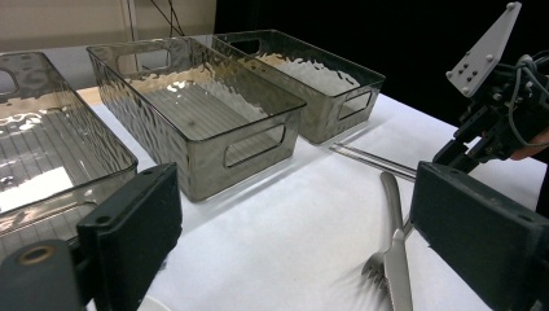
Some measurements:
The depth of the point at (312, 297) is 223 millimeters.
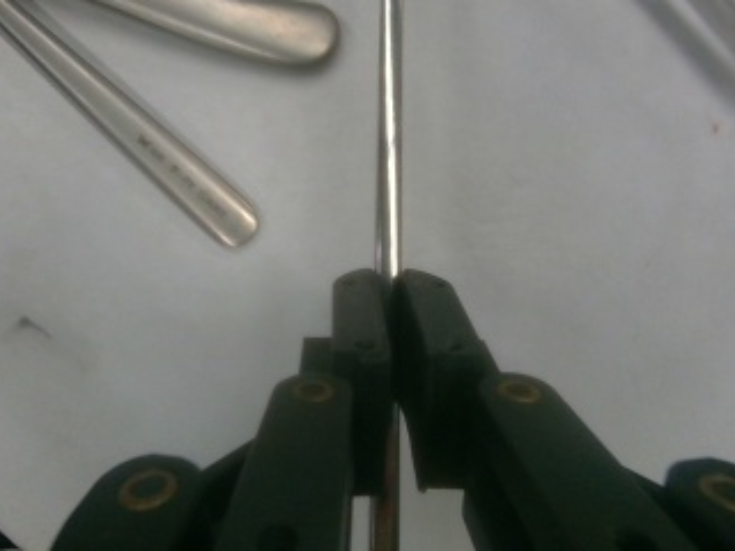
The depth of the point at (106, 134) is 130 millimeters.
